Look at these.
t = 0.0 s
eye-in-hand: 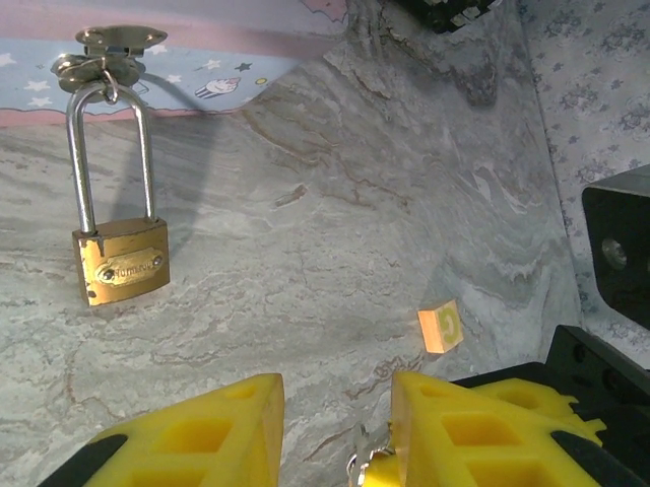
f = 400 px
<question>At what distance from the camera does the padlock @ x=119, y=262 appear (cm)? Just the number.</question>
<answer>13.4</answer>
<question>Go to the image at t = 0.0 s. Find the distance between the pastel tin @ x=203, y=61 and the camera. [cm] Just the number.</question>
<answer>13.3</answer>
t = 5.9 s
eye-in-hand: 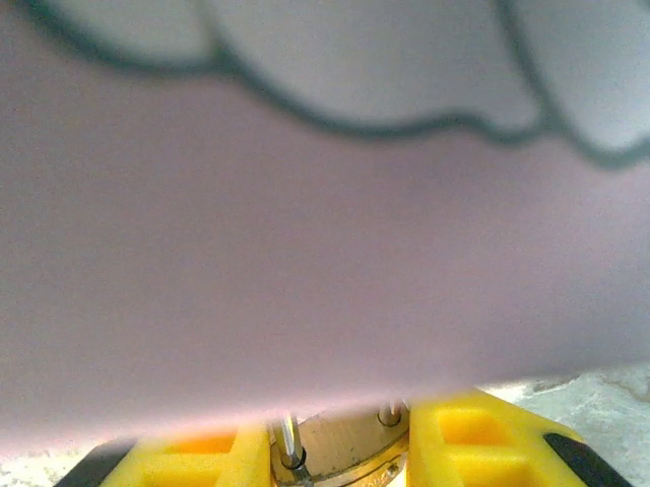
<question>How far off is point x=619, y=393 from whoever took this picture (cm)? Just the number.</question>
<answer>15.2</answer>
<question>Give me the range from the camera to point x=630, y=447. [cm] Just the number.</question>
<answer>15.9</answer>
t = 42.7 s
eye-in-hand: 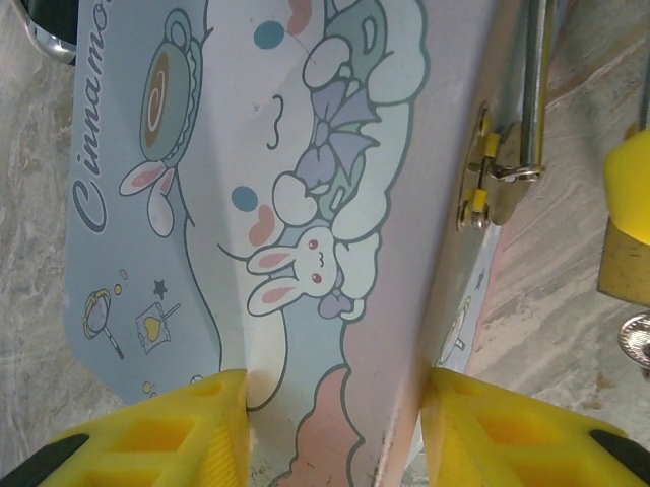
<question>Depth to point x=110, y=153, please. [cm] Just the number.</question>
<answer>12.1</answer>
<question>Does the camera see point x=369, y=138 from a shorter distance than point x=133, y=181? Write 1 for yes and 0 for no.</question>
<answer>1</answer>
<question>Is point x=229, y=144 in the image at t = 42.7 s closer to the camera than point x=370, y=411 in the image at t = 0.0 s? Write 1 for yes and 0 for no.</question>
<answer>1</answer>
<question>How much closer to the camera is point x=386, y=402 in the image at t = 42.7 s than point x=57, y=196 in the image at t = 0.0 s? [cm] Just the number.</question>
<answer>6.6</answer>
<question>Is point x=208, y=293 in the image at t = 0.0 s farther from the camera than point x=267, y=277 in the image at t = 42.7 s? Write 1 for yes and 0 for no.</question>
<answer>1</answer>
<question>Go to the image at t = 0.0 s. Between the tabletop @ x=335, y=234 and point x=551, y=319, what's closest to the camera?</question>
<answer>tabletop @ x=335, y=234</answer>
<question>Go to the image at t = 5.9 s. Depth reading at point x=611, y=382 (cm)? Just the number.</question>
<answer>14.9</answer>
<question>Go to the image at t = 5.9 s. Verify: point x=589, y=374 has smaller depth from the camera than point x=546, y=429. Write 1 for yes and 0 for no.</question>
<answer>0</answer>
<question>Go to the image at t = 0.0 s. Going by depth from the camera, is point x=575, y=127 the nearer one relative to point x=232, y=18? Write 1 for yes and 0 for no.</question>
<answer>0</answer>
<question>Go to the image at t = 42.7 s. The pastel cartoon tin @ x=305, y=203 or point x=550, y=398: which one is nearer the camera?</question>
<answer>pastel cartoon tin @ x=305, y=203</answer>
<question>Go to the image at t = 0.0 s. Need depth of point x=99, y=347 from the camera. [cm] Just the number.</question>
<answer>14.3</answer>
